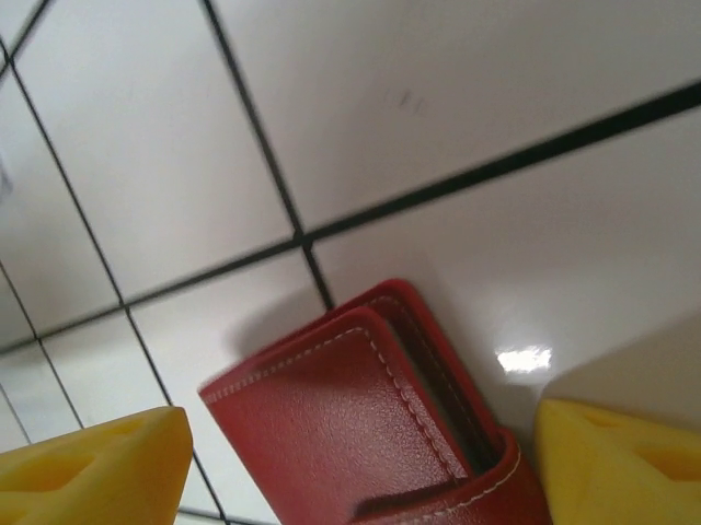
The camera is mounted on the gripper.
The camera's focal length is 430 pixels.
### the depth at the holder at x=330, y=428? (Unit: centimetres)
The camera is separated from the holder at x=330, y=428 by 10cm.

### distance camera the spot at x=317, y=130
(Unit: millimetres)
The estimated depth of the spot at x=317, y=130 from the camera is 100mm.

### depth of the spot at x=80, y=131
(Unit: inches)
Looking through the camera, the spot at x=80, y=131 is about 6in away.

